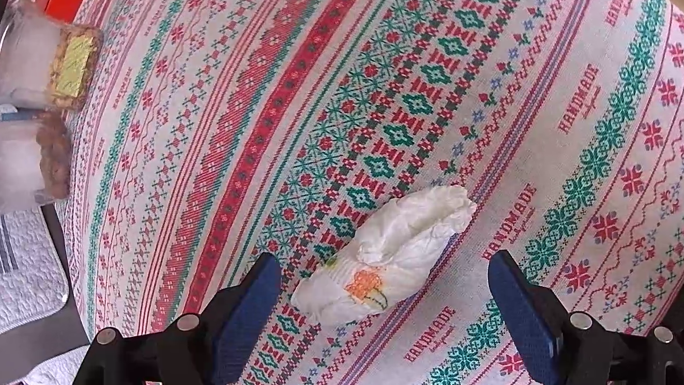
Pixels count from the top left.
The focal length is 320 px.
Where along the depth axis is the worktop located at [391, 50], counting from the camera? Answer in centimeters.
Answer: 15.8 centimeters.
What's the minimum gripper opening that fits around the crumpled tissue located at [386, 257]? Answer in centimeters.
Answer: 3.8 centimeters.
